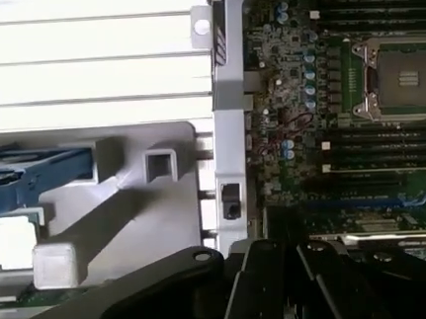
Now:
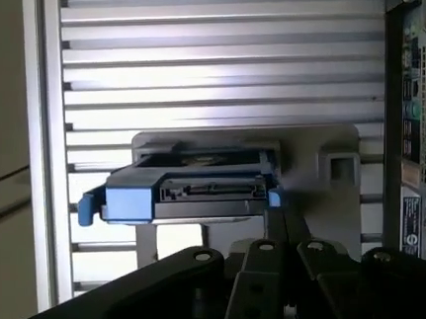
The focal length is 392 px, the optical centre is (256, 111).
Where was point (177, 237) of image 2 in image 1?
[9, 237]
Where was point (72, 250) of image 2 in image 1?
out of view
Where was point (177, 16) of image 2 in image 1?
[8, 18]
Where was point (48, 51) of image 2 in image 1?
out of view
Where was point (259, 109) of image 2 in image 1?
[93, 107]
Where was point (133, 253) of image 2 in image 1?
out of view
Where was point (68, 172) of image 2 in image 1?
out of view
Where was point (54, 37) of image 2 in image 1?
out of view
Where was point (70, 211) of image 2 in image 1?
out of view
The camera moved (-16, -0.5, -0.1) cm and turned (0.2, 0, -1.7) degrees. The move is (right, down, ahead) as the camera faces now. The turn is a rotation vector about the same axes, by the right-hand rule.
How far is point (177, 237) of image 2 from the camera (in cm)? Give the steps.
Match in image 1: (9, 237)
Lens distortion: small
Without the rotation = (9, 237) rotated by (-0.2, 0, 1.7) degrees = (5, 231)
Shift in x = 5 - 177 = -172 px
Pixels from centre = 5 - 256 = -251 px
Depth = (focal length × move right - pixels from centre × move ahead) / shift = (392 × (-16) - (-251) × (-0.1)) / (-172) = (-6272 - 25.1) / (-172) = -6297.1 / (-172) = 36.6 cm
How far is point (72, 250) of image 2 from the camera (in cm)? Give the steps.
Match in image 1: out of view, so can't triangulate
Depth ≈ 38.4 cm
